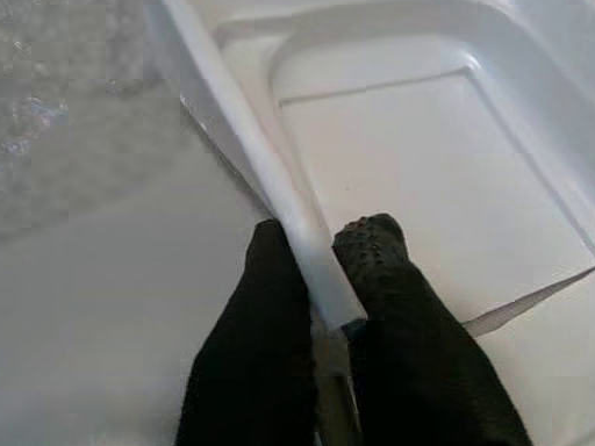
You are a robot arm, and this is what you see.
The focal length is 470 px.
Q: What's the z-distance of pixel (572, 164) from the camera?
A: 0.167 meters
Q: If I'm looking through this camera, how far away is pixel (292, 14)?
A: 0.147 meters
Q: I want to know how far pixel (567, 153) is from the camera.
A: 0.167 meters
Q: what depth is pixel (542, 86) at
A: 0.169 meters
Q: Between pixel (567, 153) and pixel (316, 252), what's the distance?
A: 0.132 meters
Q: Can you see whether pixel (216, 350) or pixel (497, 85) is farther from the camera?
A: pixel (497, 85)
